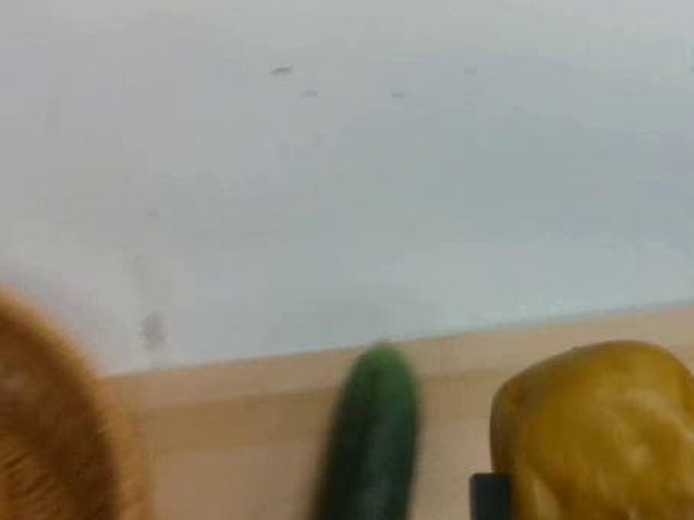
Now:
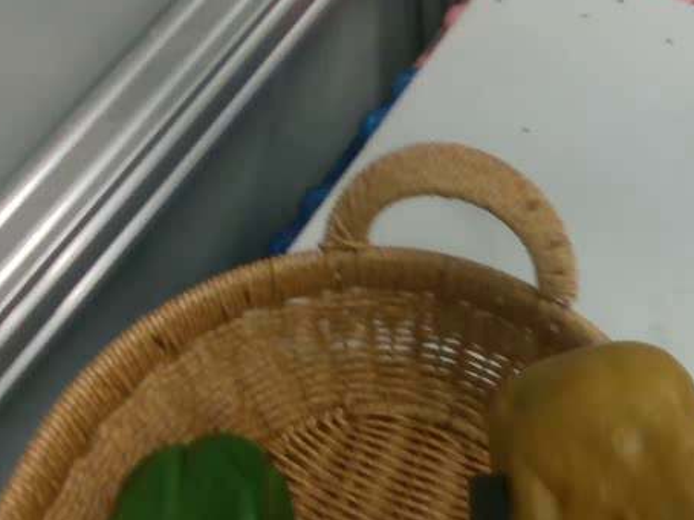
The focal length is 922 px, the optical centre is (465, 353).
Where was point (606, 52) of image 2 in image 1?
[30, 17]
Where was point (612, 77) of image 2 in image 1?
[41, 38]
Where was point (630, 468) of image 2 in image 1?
moved
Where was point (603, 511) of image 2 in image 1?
moved
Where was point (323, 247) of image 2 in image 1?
out of view
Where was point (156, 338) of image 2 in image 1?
out of view
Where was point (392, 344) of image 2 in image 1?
out of view
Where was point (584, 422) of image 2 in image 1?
moved
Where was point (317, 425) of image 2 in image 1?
out of view
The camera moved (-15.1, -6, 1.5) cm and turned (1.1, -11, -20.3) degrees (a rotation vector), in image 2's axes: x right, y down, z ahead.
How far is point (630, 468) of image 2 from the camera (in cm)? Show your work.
Match in image 1: it moved, so can't triangulate
Estimated depth ~ 16.4 cm
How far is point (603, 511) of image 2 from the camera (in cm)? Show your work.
Match in image 1: it moved, so can't triangulate
Estimated depth ~ 16.2 cm
